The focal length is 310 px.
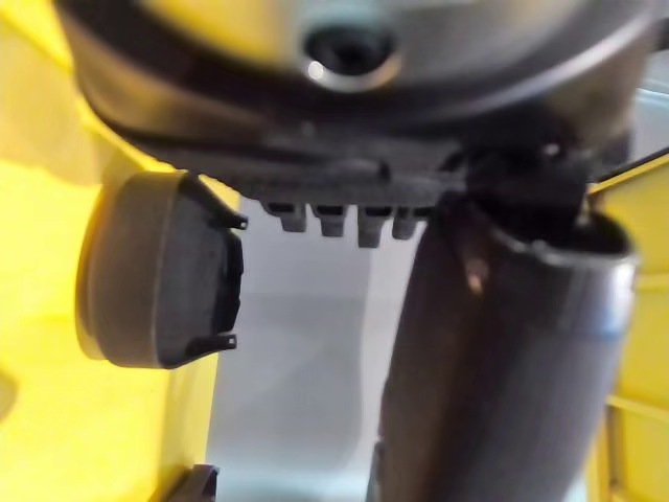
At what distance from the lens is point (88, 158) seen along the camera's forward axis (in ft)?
0.585

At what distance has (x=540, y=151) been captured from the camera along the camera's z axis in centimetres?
5.2

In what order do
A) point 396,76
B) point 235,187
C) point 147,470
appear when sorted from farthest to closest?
point 147,470, point 235,187, point 396,76

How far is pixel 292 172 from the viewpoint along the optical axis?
0.057 metres

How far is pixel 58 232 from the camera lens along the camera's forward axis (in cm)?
16.0

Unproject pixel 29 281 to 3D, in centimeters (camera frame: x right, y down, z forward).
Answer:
(-15.0, 0.7, 14.6)

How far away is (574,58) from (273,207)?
81 mm

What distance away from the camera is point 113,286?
16.9cm

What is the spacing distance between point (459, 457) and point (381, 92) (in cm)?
6.2

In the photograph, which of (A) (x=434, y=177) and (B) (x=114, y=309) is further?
(B) (x=114, y=309)

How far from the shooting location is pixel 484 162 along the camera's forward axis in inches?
2.11

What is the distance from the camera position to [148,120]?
5.0 centimetres

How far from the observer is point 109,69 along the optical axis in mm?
45

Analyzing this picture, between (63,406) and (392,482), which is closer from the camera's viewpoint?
(392,482)

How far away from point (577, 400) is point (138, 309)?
0.629 feet

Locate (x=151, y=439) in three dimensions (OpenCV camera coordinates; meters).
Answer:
(-0.176, 0.154, 0.280)

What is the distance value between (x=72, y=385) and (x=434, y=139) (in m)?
0.231

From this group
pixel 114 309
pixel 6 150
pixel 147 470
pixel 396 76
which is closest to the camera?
pixel 396 76

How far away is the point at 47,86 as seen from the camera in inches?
5.77

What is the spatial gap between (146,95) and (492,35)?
5.0cm

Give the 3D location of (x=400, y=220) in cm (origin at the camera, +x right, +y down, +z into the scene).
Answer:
(1.9, -1.7, 11.6)

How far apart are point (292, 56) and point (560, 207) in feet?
0.160

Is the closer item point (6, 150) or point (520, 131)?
point (520, 131)
